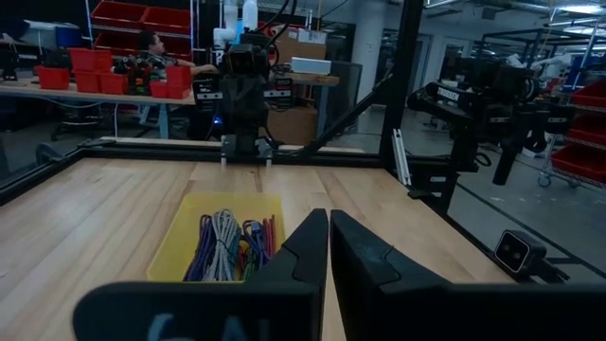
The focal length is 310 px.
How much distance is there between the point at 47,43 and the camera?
3480 millimetres

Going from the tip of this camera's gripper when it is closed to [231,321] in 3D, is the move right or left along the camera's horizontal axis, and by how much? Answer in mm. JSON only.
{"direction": "left", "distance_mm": 18}

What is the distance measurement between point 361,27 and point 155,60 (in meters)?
3.49

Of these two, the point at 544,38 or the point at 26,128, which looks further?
the point at 544,38

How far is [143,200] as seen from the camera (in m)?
0.53

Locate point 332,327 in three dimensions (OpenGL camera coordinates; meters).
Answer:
(0.028, -0.158, -0.313)

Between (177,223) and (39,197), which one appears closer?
(177,223)

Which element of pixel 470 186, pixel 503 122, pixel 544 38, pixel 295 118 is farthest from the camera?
pixel 544 38

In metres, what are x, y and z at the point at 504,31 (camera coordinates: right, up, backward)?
(3.208, 2.281, -4.888)

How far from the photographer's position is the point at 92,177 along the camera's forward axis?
59.5 cm

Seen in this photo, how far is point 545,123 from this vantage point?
67.8 cm

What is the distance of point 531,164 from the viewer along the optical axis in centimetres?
443.0

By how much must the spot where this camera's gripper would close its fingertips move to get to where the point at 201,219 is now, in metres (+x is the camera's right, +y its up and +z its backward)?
(-0.145, -0.041, -0.287)

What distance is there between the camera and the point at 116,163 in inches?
26.70

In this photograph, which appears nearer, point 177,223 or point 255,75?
point 177,223

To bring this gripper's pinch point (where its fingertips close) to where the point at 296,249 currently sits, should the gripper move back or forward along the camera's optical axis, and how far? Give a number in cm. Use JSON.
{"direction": "back", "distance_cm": 3.6}

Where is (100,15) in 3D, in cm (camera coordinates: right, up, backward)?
(-240.7, 185.7, -357.2)

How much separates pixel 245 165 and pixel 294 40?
2.11m

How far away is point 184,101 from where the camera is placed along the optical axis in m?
2.07

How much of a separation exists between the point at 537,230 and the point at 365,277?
321.1cm

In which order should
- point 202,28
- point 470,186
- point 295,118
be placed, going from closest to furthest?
1. point 295,118
2. point 470,186
3. point 202,28

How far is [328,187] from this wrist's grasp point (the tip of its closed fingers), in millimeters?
559

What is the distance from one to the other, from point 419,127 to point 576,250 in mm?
3006

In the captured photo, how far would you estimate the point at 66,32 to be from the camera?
11.472 ft

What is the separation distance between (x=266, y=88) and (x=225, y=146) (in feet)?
0.81

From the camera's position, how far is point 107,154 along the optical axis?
2.312 ft

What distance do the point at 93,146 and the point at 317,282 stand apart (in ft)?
2.73
